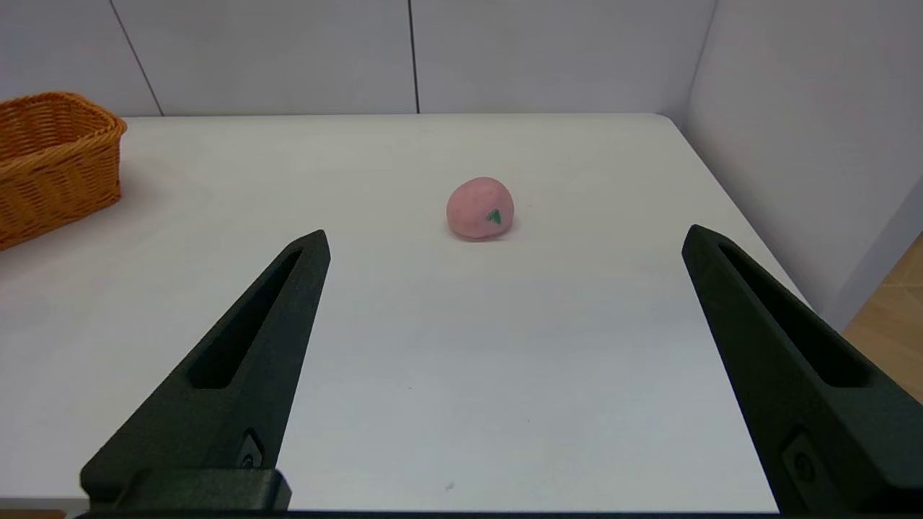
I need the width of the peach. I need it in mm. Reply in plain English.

62 mm or so.

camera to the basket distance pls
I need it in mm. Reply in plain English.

About 425 mm.

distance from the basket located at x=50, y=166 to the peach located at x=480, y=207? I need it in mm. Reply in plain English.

~397 mm

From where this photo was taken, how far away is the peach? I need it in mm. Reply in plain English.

The camera is 409 mm from the peach.

